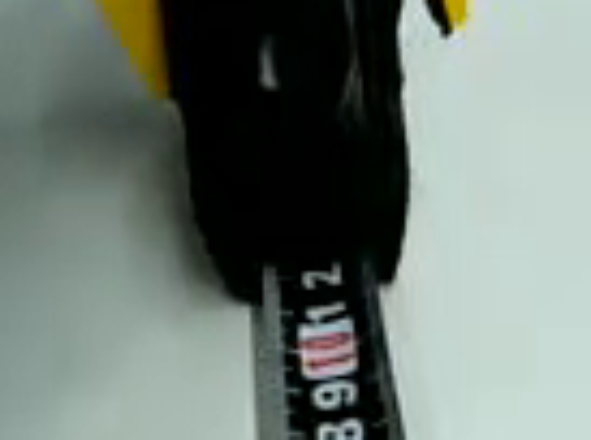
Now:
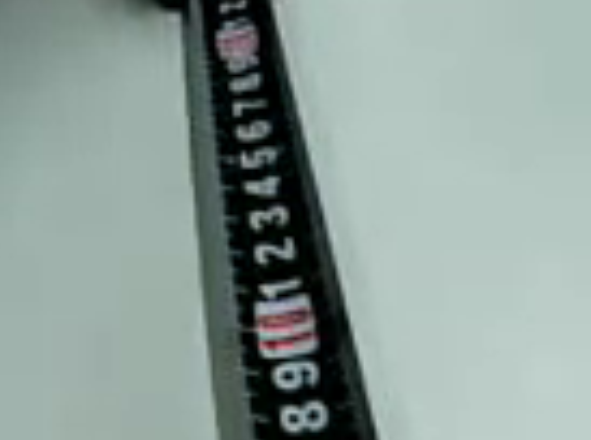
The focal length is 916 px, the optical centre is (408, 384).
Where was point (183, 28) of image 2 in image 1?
[252, 340]
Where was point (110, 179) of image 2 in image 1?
out of view
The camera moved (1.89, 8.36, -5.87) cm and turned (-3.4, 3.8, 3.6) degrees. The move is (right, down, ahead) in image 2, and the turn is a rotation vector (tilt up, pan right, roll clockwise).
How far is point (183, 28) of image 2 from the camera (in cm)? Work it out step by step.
Match in image 1: (252, 340)
Lens distortion: too large to triangulate
Depth by eye ~ 24.0 cm
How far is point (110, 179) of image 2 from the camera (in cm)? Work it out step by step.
Match in image 1: out of view, so can't triangulate
Depth by eye ~ 20.3 cm
